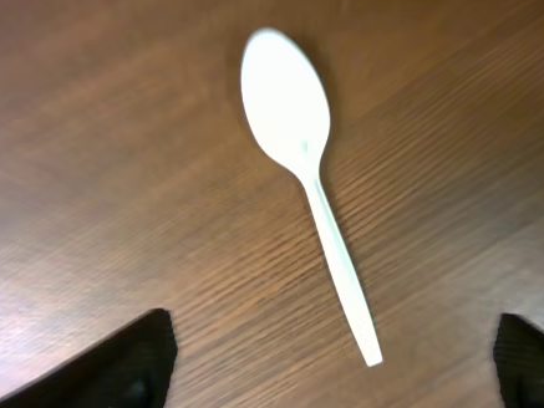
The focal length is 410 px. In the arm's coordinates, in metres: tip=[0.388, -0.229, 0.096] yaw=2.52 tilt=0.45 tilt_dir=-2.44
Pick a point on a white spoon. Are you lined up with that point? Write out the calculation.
White spoon: at (285, 105)
Going straight down, the gripper lands at: (309, 254)
Error right in the image ≈ -0.012 m
Error up in the image ≈ 0.070 m
Image right, in the arm's axes = (cos(yaw), sin(yaw)) = (cos(2.52), sin(2.52)) = (-0.813, 0.582)
Image up, in the arm's axes = (-sin(yaw), cos(yaw)) = (-0.582, -0.813)
Move = error right · image right + error up · image up = -0.012 · (-0.813, 0.582) + 0.070 · (-0.582, -0.813) = (-0.031, -0.064) m
New position = tip + move = (0.388, -0.229) + (-0.031, -0.064) = (0.357, -0.293) m
Distance to move = √((-0.031)² + (-0.064)²) = 0.071 m
Lined up (within 0.02 m)? 0.071 ≥ 0.02, so no
